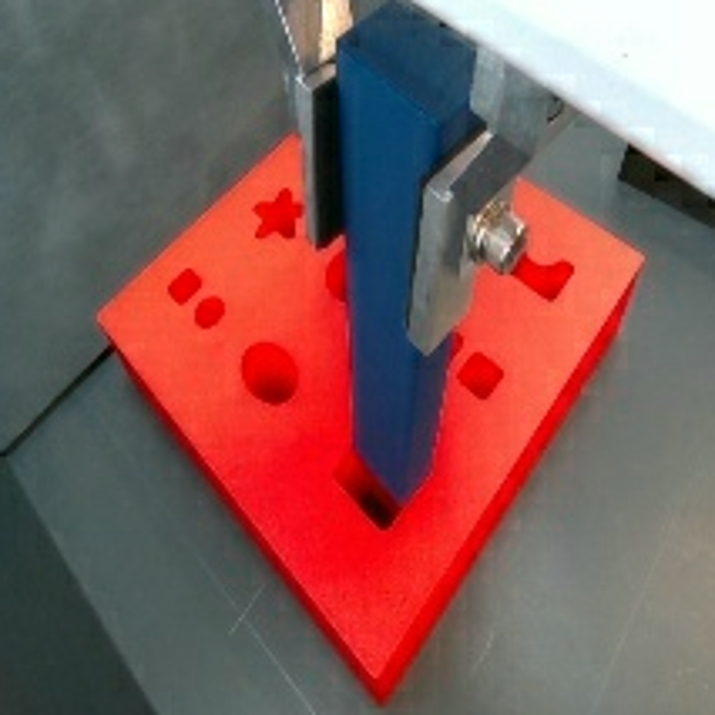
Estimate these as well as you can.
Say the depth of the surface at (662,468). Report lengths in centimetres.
Approximately 29.4 centimetres.
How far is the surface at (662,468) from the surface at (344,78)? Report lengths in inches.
Approximately 10.1 inches.
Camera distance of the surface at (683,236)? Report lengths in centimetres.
Approximately 37.1 centimetres.
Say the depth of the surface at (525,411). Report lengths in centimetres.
Approximately 26.1 centimetres.
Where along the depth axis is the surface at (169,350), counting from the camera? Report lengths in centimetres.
Approximately 29.7 centimetres.
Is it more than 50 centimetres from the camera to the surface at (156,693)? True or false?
False.
